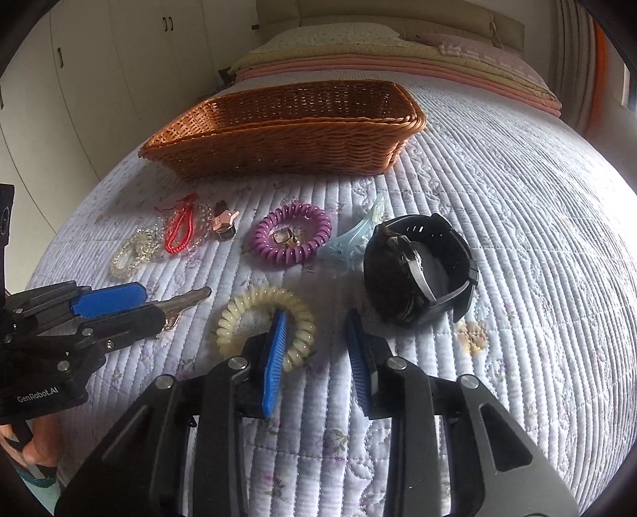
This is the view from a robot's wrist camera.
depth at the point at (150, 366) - 11.6 cm.
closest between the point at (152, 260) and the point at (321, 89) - The point at (152, 260).
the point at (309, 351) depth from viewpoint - 11.7 cm.
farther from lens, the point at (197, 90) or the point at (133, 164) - The point at (197, 90).
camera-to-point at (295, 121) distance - 15.9 cm.
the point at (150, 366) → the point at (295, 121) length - 19.4 cm.
